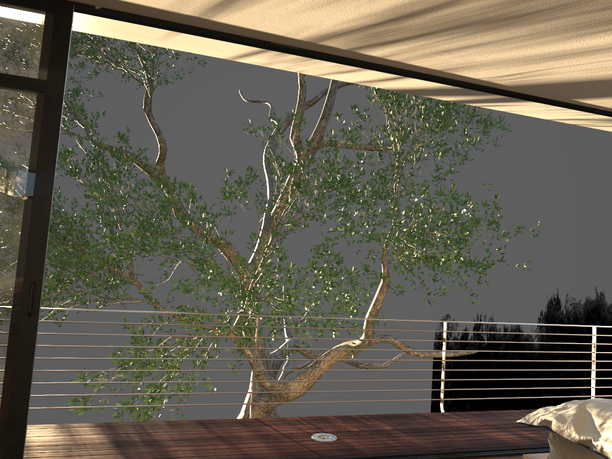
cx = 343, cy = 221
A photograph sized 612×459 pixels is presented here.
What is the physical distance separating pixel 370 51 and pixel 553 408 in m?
2.19

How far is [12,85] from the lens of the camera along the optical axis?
270 centimetres

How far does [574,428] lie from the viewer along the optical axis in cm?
247

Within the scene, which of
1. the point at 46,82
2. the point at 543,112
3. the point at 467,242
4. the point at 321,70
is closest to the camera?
the point at 46,82

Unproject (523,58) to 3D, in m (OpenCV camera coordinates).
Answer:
(0.99, -0.89, 2.89)

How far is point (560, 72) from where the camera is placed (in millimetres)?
3087

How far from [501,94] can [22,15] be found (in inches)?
118

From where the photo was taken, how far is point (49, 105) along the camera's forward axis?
2752 mm

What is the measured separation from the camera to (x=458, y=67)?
3236 millimetres

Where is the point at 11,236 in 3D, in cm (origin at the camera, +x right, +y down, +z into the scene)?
(-167, 7, 266)

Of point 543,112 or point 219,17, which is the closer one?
point 219,17

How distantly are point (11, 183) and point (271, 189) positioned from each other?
34.7 ft

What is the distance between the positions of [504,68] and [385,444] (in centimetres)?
254

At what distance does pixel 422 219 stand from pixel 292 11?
13.7 ft

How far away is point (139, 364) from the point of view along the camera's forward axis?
7.03 meters

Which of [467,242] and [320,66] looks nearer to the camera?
[320,66]

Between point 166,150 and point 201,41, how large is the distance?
750 centimetres

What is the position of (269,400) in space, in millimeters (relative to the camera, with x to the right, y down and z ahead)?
(-1568, 3819, 11300)

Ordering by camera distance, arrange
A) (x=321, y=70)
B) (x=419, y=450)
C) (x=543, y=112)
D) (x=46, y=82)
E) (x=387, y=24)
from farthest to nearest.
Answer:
(x=543, y=112)
(x=321, y=70)
(x=419, y=450)
(x=46, y=82)
(x=387, y=24)

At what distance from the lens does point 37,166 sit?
2715 mm

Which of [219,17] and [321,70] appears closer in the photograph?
[219,17]

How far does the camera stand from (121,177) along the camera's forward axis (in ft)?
27.1

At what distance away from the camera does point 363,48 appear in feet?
10.0
